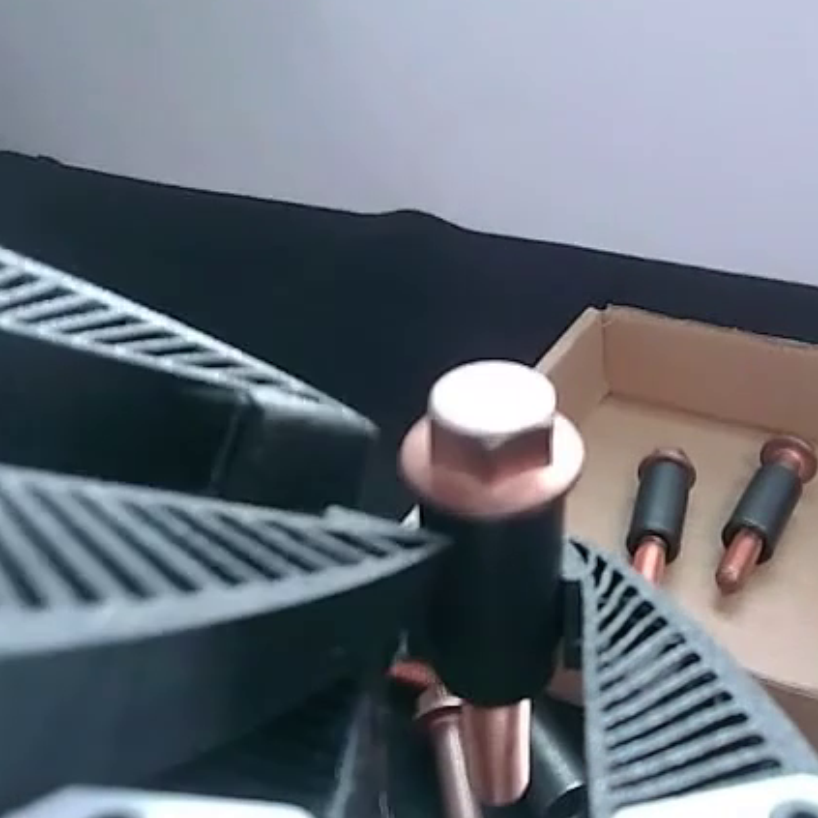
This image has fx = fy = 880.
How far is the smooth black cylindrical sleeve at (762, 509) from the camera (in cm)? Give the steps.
Actual size ≈ 1.6 cm
Edge pixels: (741, 499), (788, 521)
Apparent size = √((788 - 741)² + (521 - 499)²) = 52 px
Distance = focal length × actual size / apparent size = 880 × 1.6 / 52 = 27.1 cm
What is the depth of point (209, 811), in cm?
7.4
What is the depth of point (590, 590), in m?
0.114
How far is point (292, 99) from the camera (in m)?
0.518
